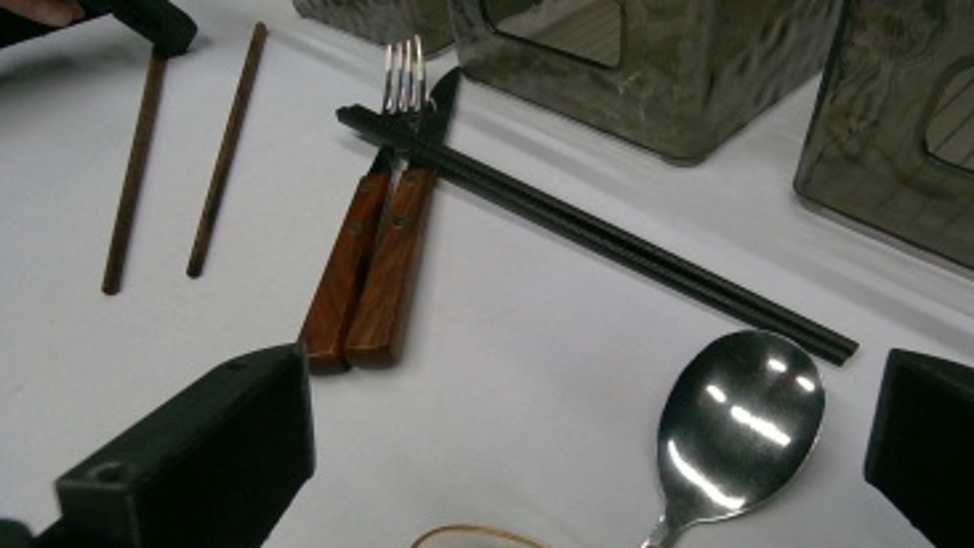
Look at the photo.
**Question:** To pick up the spoon bowl, how wide is it across? In cm, please. Digits only.
**Answer:** 3.6

**Question:** Report the depth value at the spoon bowl. In cm, please. Digits only.
**Answer:** 14.2

